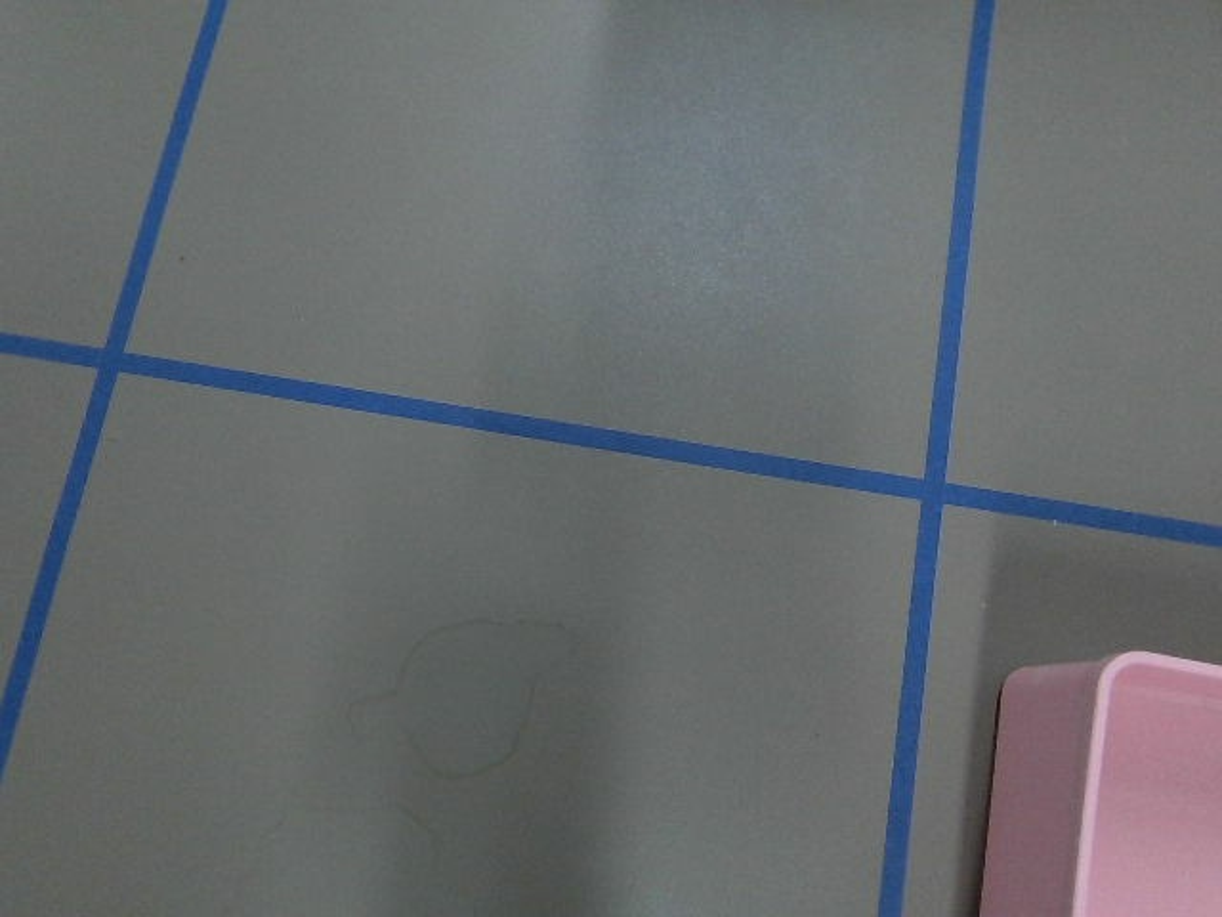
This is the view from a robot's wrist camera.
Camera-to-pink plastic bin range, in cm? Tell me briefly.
Roughly 38.5 centimetres.
